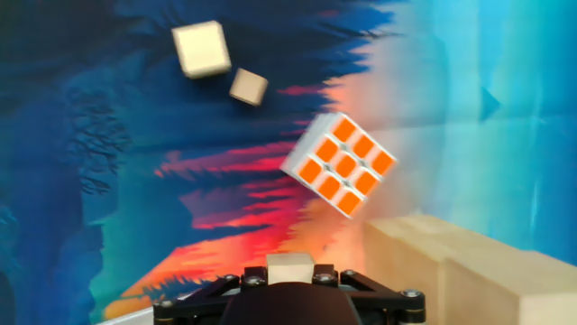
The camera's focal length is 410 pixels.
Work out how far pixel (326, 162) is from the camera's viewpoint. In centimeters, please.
28.4 cm
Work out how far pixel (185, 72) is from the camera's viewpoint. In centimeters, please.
31.2 cm
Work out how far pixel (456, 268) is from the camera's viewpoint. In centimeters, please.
22.3 cm
